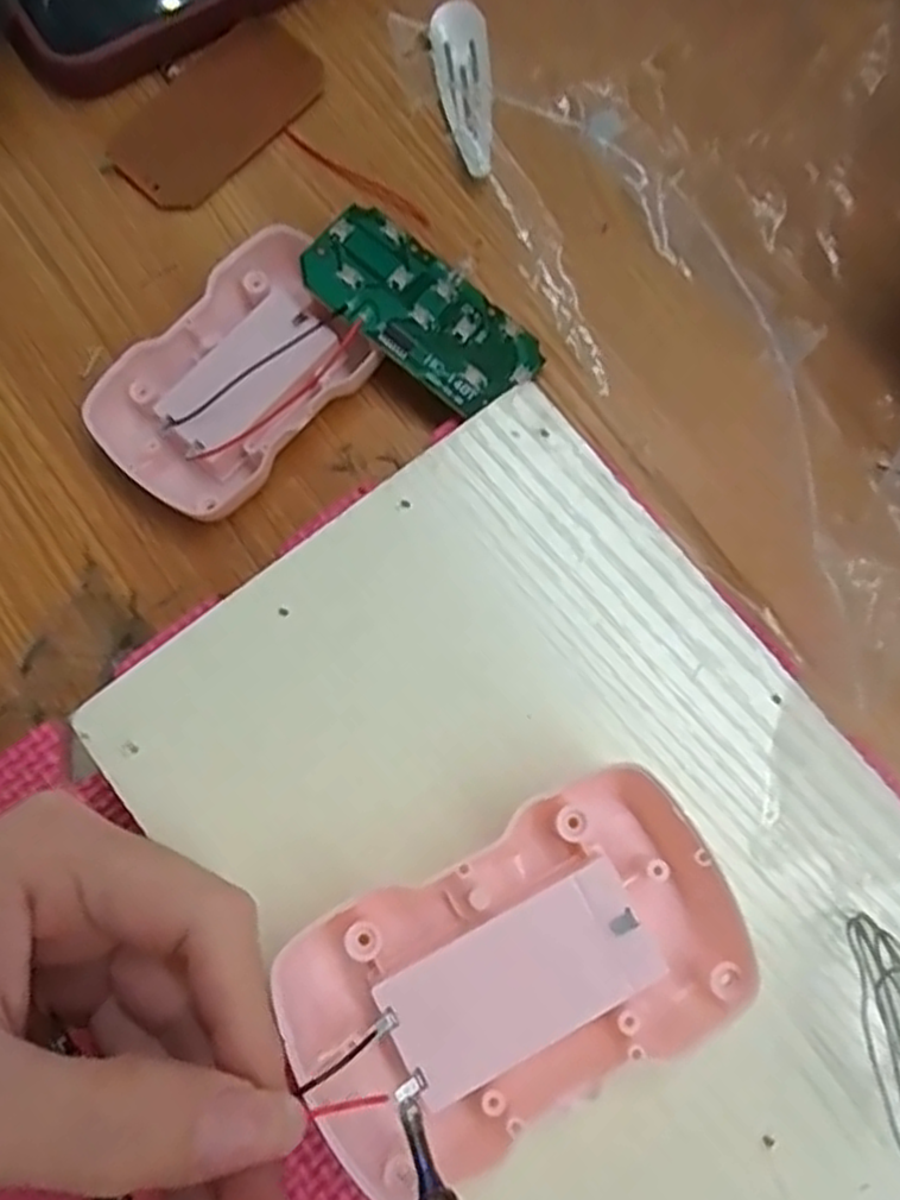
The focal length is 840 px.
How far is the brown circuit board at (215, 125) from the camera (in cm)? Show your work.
Edge pixels: (135, 187), (298, 39)
Actual size ≈ 7.4 cm
Size in the image = √((298 - 135)² + (187 - 39)²) = 220 px
Depth = focal length · actual size / size in the image = 840 · 7.4 / 220 = 28.3 cm
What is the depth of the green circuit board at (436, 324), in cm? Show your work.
Edge pixels: (319, 233), (512, 387)
Actual size ≈ 7.4 cm
Size in the image = √((512 - 319)² + (387 - 233)²) = 247 px
Depth = focal length · actual size / size in the image = 840 · 7.4 / 247 = 25.2 cm
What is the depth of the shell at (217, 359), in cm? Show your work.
Edge pixels: (96, 444), (311, 240)
Actual size ≈ 8.9 cm
Size in the image = √((311 - 96)² + (444 - 240)²) = 296 px
Depth = focal length · actual size / size in the image = 840 · 8.9 / 296 = 25.3 cm
